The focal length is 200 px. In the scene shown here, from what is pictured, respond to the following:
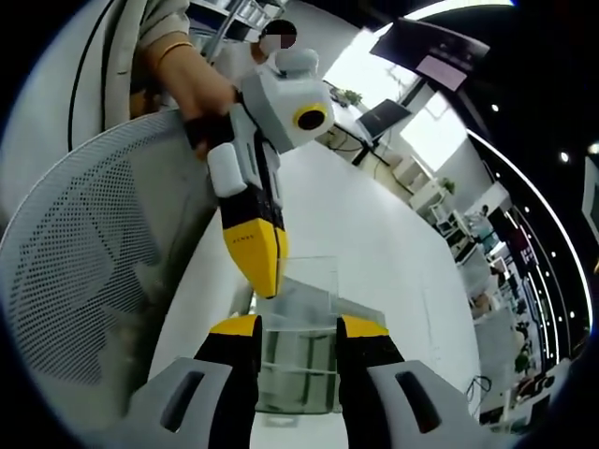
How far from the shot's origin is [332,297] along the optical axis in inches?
4.83

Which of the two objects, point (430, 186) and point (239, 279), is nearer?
point (239, 279)

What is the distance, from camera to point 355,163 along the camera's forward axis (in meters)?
0.973

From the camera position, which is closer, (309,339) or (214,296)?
(214,296)

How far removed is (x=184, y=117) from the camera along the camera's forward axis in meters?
0.136

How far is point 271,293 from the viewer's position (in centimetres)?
11.9

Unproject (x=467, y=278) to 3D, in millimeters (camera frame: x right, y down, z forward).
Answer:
(1727, 509, 1452)

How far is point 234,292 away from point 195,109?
8.32 inches

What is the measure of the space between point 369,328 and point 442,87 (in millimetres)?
5698

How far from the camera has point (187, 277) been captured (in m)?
0.211

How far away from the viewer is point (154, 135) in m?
0.147

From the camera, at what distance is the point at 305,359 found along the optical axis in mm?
221

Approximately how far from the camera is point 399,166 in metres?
4.176

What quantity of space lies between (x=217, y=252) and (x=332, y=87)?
3.552 meters

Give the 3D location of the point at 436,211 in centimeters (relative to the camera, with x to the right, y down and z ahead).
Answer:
(244.2, -30.6, 292.9)

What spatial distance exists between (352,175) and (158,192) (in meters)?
0.639
